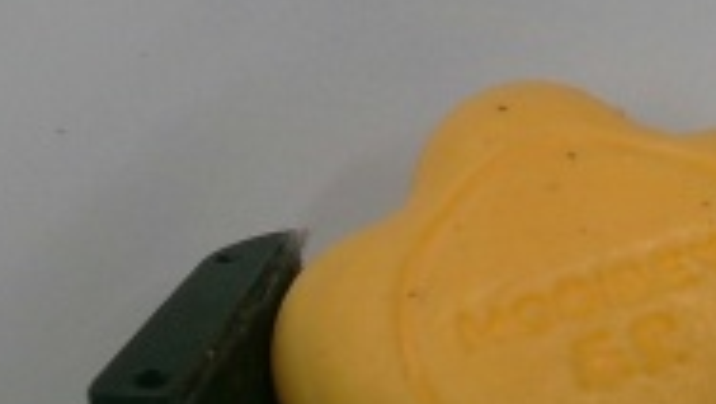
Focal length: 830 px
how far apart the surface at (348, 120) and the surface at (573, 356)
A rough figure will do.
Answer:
That's roughly 74 mm.
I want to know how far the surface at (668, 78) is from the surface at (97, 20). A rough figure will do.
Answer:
I'd say 98 mm.
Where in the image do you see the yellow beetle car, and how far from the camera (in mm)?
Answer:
The camera can't see the yellow beetle car from here.
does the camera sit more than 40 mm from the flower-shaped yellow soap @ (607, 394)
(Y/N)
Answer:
Y
